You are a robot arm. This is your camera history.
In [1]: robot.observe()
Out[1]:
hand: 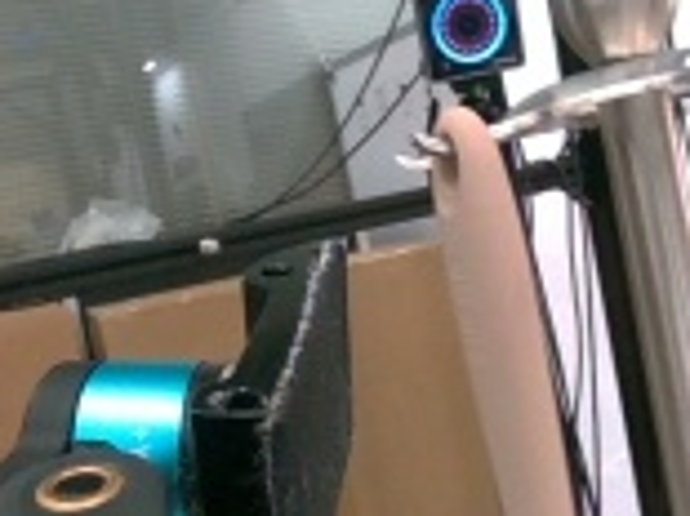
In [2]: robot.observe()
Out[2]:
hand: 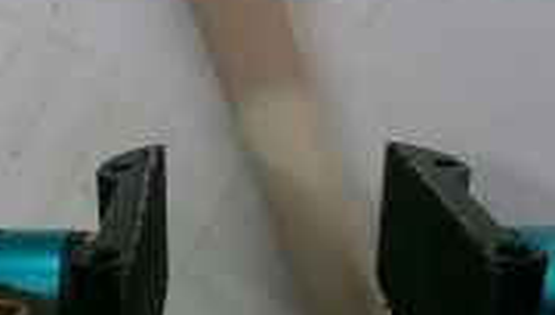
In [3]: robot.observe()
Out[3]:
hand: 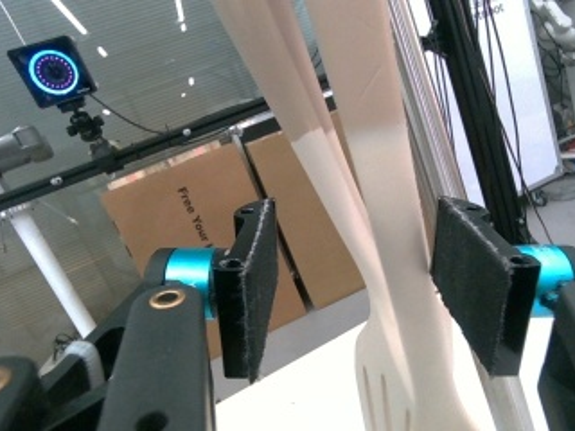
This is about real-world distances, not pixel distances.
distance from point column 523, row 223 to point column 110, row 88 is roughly 239cm
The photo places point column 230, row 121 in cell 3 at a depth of 110cm.
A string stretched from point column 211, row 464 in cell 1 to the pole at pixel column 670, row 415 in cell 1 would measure 19cm.
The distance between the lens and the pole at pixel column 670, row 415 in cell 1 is 24cm.
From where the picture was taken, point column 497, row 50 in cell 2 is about 13cm away.
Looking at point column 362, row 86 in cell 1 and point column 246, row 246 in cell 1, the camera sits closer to point column 246, row 246 in cell 1.
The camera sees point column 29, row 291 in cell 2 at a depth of 7cm.
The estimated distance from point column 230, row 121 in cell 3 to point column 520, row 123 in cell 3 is 175cm.
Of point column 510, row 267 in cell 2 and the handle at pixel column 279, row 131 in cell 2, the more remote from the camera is the handle at pixel column 279, row 131 in cell 2.
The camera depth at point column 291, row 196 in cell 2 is 13cm.
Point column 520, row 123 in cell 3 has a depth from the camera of 206cm.
